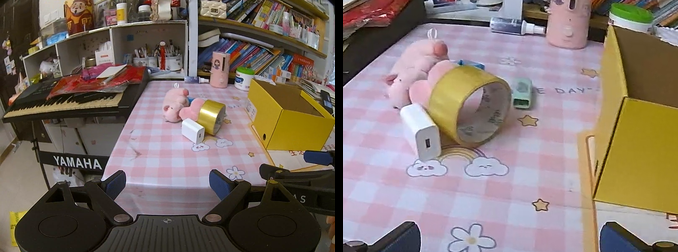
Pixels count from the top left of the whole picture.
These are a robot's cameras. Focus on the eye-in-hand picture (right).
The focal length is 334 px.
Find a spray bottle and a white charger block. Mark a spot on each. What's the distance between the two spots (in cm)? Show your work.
Spray bottle: at (516, 25), depth ≈ 67.1 cm
White charger block: at (422, 132), depth ≈ 32.8 cm
Gap across the image ≈ 26.3 cm
Depth gap = 67.1 − 32.8 = 34.3 cm
Total distance = √(gap across the image² + depth gap²) = √(26.3² + 34.3²) = 43.2 cm
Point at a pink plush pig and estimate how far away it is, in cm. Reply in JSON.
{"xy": [413, 65], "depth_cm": 40.9}
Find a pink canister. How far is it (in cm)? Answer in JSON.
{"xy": [571, 7], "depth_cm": 58.9}
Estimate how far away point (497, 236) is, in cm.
28.1
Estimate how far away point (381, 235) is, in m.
0.27
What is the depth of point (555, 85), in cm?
50.9
